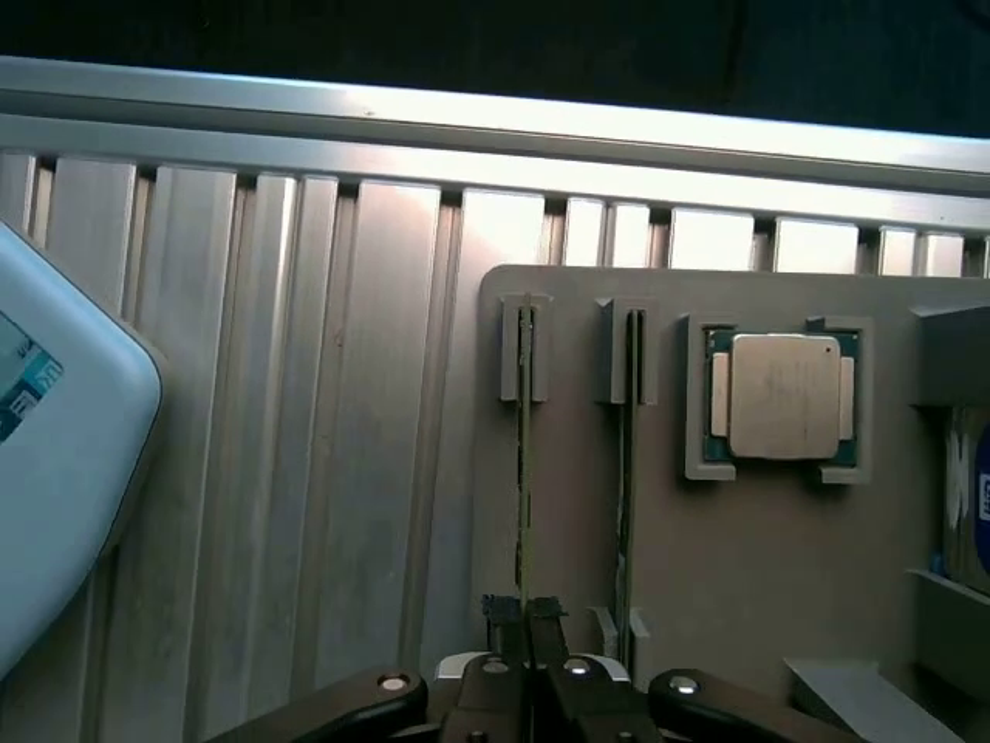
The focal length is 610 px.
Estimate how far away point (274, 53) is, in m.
1.083
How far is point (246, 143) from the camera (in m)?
0.234
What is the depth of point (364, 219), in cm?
23.3
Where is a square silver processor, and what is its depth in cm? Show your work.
Pixel: (785, 378)
Edges: (785, 335), (785, 458)
Span in pixels = 458 - 335 = 123 px
Real span ≈ 4.3 cm
Depth = focal length · real span / span in pixels = 610 · 4.3 / 123 = 21.3 cm
